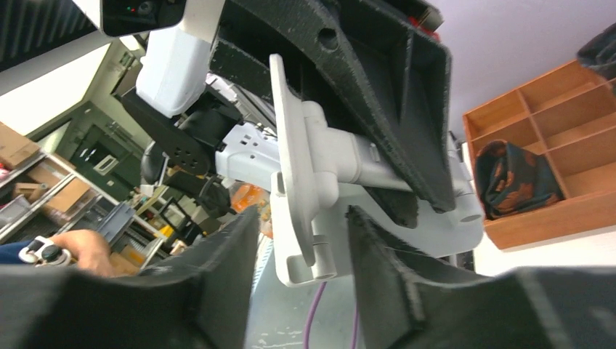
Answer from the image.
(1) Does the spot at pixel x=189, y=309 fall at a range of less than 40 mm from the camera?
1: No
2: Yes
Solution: 1
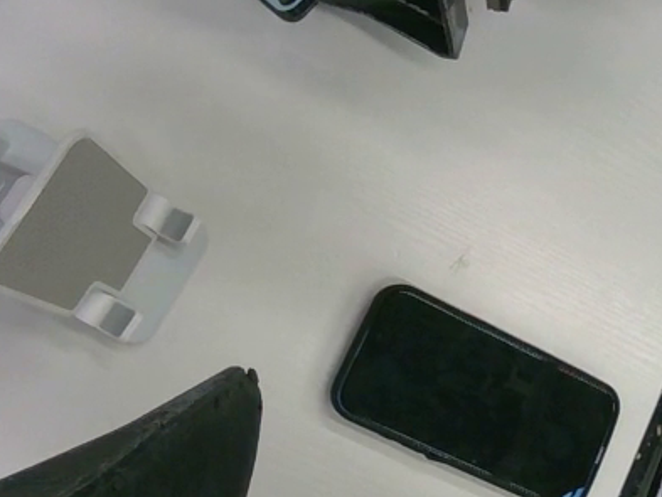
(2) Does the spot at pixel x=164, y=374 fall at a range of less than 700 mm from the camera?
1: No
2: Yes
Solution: 2
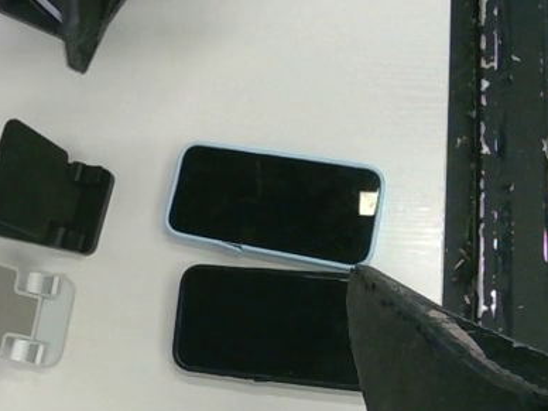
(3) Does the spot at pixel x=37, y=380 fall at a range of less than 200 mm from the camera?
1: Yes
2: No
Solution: 2
